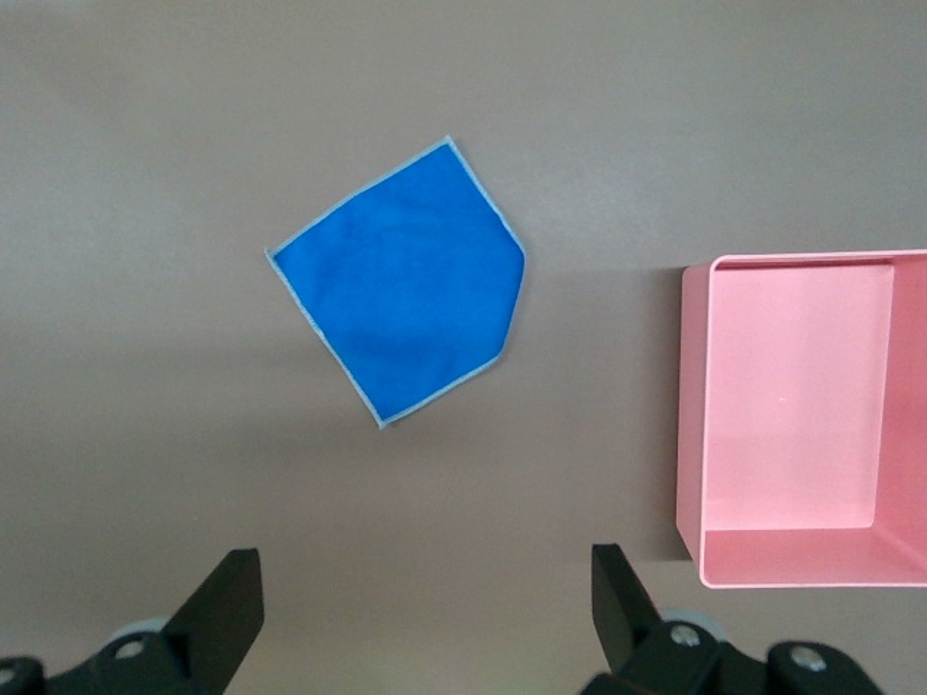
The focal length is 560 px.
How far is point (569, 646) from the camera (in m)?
0.67
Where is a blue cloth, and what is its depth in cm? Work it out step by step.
Location: (403, 275)
Edges: (324, 342), (508, 225)
Span in pixels = √((508 - 324)² + (342 - 225)²) = 218 px
Actual span ≈ 23.9 cm
Distance = focal length × actual span / span in pixels = 560 × 23.9 / 218 = 61.4 cm
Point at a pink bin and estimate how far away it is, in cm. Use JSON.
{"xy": [803, 491], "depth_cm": 62.7}
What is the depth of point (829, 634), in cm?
65.3
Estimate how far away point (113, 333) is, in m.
0.64
